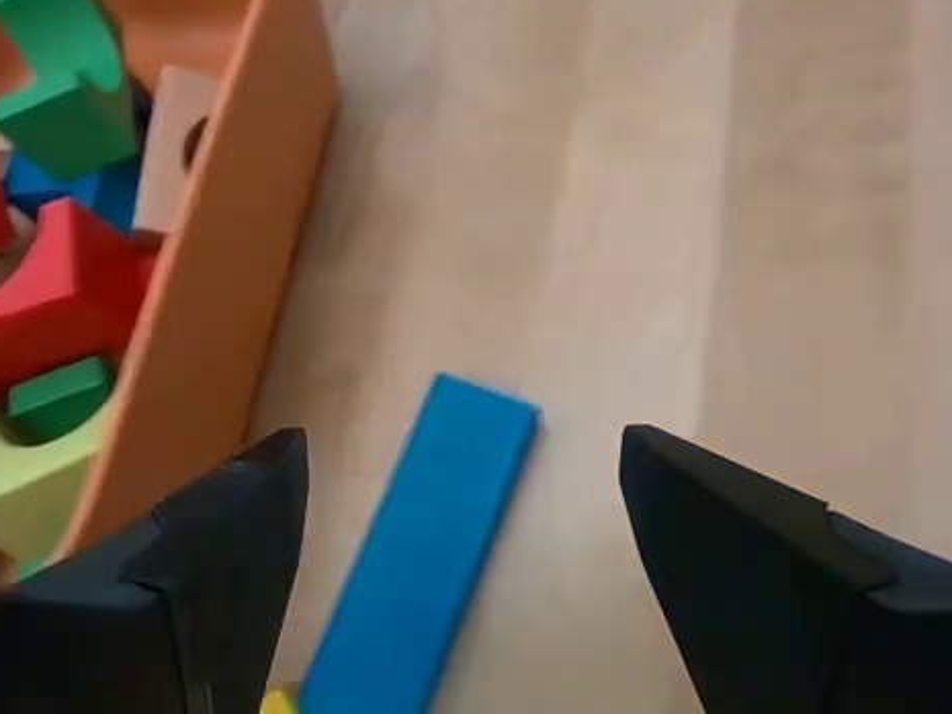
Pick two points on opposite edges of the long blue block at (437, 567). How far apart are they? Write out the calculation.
True span ≈ 2.9 cm
Opposite edges: (367, 537), (476, 584)
Span in the image = √((476 - 367)² + (584 - 537)²) = 119 px
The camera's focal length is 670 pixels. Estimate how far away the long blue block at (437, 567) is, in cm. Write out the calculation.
Distance = focal length × true span / span in the image = 670 × 2.9 / 119 = 16.3 cm
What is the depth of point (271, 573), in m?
0.086
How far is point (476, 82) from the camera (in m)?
0.229
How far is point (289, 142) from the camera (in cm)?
19.1
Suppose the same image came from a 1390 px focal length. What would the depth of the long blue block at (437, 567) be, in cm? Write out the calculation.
Distance = focal length × true span / span in the image = 1390 × 2.9 / 119 = 33.9 cm
